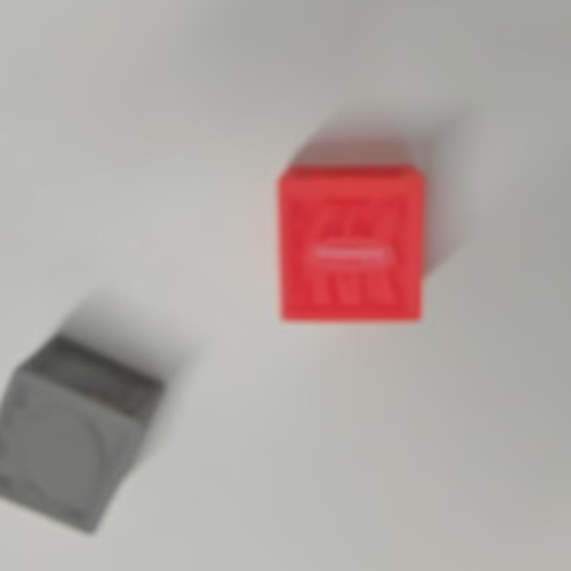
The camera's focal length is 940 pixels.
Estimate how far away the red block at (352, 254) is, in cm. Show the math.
Actual span ≈ 5.6 cm
Edges: (352, 168), (352, 320)
Span in pixels = 320 - 168 = 152 px
Depth = focal length · actual span / span in pixels = 940 · 5.6 / 152 = 34.6 cm
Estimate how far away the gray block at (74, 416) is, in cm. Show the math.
Actual span ≈ 7.1 cm
Edges: (35, 510), (100, 355)
Span in pixels = √((100 - 35)² + (510 - 355)²) = 168 px
Depth = focal length · actual span / span in pixels = 940 · 7.1 / 168 = 39.7 cm
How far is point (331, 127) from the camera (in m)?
0.39
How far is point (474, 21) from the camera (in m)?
0.37
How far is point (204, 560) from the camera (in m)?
0.45
